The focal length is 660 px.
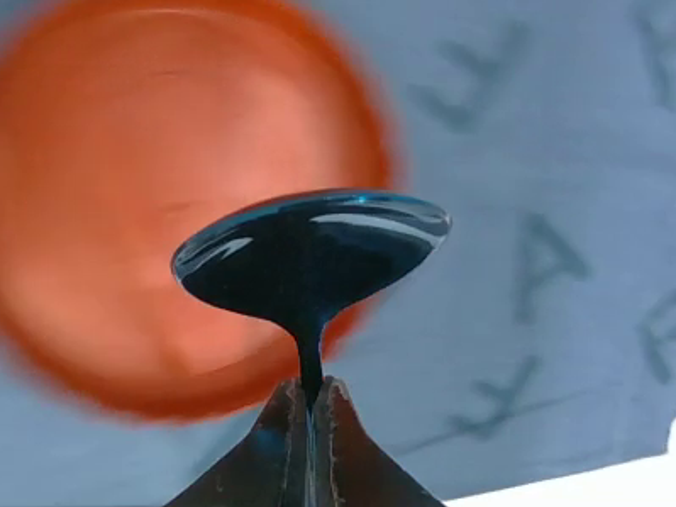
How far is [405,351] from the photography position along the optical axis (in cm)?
32.9

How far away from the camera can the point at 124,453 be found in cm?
28.2

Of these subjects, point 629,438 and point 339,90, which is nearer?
point 339,90

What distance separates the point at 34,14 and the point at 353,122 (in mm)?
122

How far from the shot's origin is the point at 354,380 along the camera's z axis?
321mm

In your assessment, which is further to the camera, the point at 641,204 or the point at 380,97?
the point at 641,204

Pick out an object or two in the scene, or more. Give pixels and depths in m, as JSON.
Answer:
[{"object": "blue spoon", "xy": [310, 250], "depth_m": 0.125}]

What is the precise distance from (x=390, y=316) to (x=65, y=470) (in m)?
0.163

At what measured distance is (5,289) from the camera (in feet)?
0.785

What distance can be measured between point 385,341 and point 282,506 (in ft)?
0.809

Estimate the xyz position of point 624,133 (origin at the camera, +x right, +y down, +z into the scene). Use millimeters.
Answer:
(144, -60, 345)

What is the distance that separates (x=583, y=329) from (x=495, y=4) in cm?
18.4

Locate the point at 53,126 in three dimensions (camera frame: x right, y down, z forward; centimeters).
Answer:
(-10.1, -4.5, 23.2)

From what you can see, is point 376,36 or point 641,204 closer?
point 376,36

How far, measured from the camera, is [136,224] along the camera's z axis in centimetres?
25.5

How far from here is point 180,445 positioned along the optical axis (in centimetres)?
29.2

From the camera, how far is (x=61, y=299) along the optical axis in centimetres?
25.0

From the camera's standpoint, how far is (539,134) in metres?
0.323
